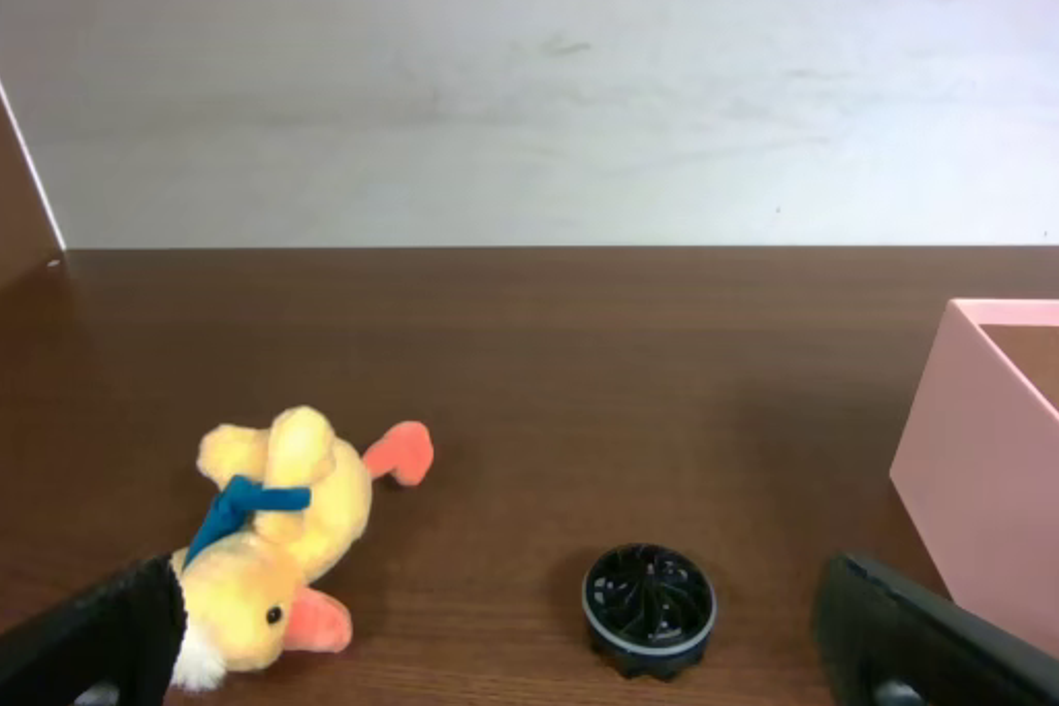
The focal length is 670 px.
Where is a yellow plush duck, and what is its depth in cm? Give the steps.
Position in the image: (290, 508)
Endpoints: (265, 665), (325, 417)
Apparent span = √((325 - 265)² + (665 - 417)²) = 255 px
True span ≈ 9.9 cm
Depth = focal length · true span / apparent span = 670 · 9.9 / 255 = 26.0 cm
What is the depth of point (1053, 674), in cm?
6.0
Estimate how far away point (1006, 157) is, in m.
0.539
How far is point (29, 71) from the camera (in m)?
0.607
